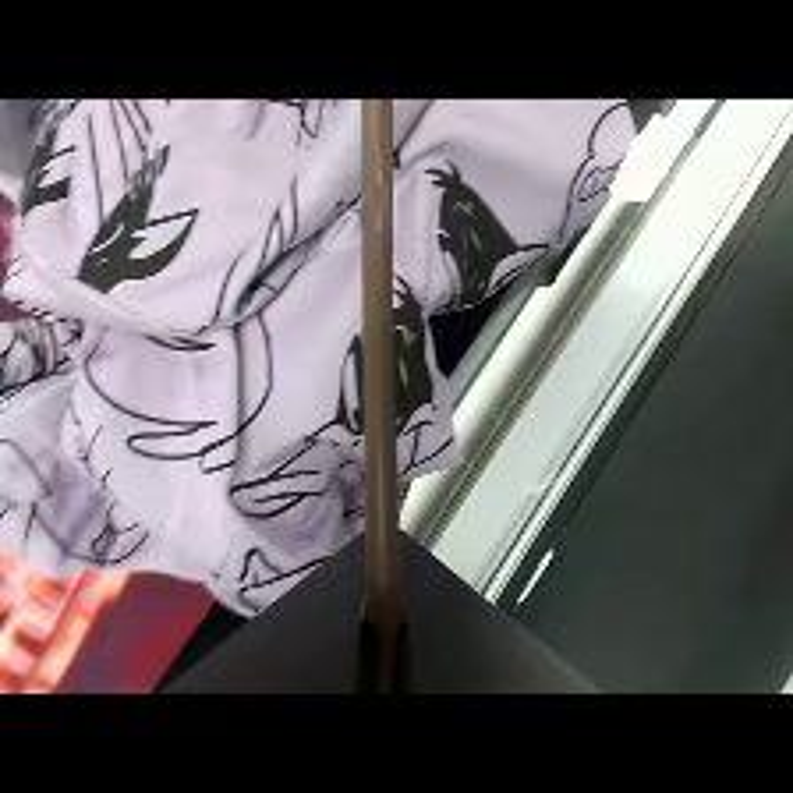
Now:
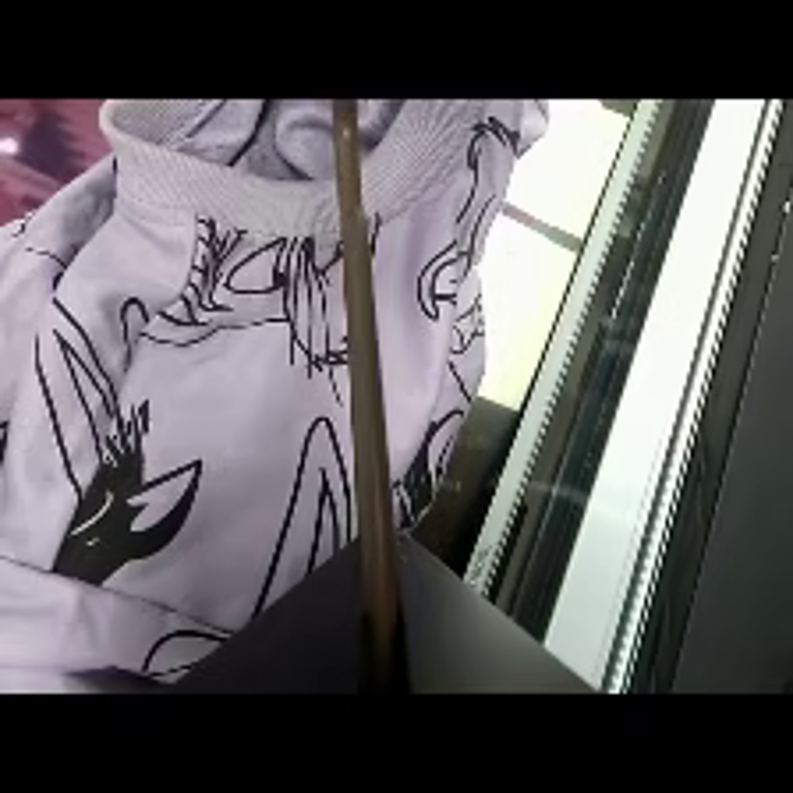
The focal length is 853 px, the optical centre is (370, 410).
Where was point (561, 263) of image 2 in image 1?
out of view
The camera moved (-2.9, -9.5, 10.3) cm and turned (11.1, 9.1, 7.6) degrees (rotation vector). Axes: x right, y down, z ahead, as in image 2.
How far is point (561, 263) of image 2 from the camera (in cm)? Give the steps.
Same point in image 1: out of view, so can't triangulate
Depth ≈ 40.0 cm
